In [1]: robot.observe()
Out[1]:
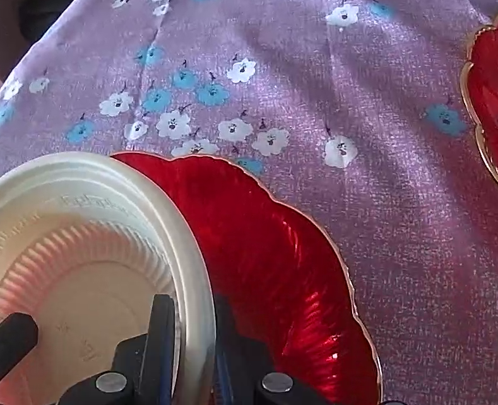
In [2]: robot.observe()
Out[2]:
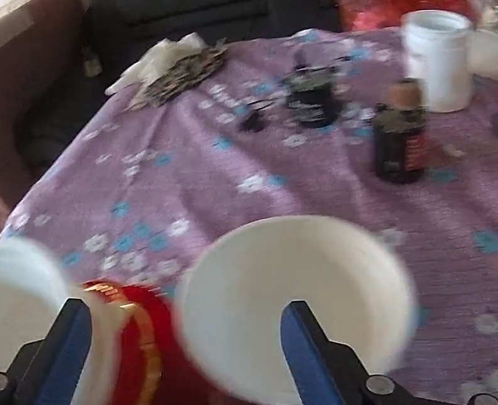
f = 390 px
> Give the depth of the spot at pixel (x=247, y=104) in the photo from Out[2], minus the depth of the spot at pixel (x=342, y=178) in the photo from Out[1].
34.6 cm
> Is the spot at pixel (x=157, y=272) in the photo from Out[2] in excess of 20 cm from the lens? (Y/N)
Y
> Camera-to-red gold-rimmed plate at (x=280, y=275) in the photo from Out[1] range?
roughly 13.0 cm
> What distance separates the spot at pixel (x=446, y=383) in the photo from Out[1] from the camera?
roughly 13.3 cm
